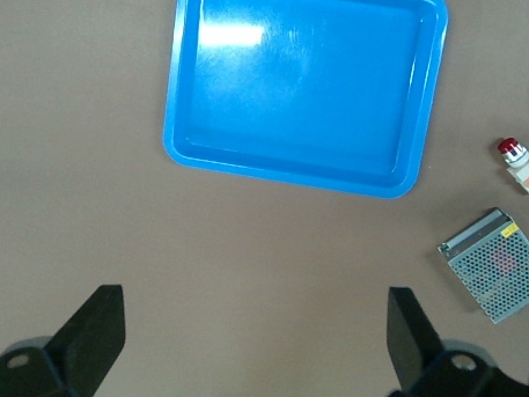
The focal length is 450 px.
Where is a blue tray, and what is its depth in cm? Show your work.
Location: (305, 71)
Edges: (172, 56), (432, 97)
Apparent size = √((432 - 172)² + (97 - 56)²) = 263 px
Actual size ≈ 32.9 cm
Distance from the camera = focal length × actual size / apparent size = 450 × 32.9 / 263 = 56.3 cm
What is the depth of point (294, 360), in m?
0.651
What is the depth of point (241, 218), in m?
0.623
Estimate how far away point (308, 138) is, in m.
0.601
